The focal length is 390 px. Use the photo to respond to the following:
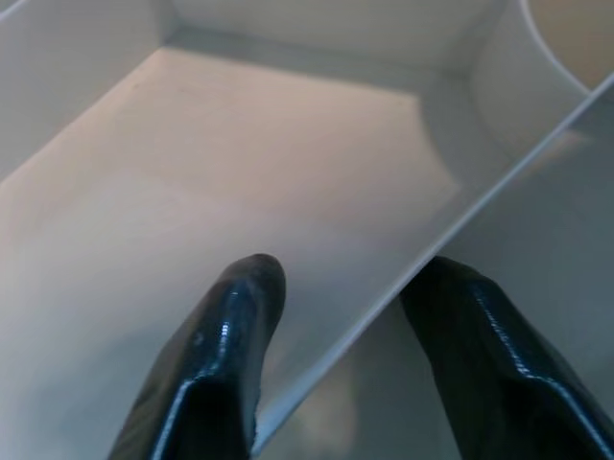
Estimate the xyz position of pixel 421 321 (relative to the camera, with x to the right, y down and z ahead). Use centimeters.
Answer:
(2.4, 2.2, 8.5)

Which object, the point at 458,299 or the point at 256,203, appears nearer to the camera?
the point at 458,299

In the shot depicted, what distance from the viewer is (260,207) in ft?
0.41

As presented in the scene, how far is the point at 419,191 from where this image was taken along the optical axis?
115 millimetres

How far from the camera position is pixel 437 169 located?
0.395 ft

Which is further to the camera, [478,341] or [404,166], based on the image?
[404,166]

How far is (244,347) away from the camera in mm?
65

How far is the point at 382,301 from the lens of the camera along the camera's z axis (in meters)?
0.08

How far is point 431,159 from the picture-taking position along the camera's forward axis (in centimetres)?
12.3

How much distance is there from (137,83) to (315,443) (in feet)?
0.57

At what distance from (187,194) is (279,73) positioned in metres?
0.07

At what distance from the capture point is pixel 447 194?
0.11m

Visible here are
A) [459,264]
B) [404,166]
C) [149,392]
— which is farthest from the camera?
[404,166]

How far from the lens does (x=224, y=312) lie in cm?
6.7

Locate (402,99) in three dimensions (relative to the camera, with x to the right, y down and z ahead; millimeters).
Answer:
(32, -46, 139)

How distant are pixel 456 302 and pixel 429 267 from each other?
0.44 inches

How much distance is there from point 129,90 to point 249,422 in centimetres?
16.7

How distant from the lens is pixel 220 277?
7.9cm

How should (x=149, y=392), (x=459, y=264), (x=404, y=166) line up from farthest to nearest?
(x=404, y=166), (x=459, y=264), (x=149, y=392)

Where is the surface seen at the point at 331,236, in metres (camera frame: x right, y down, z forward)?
(0.005, 0.003, 0.116)

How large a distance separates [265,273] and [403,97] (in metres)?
0.09

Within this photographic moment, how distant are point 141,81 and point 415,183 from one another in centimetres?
14.1
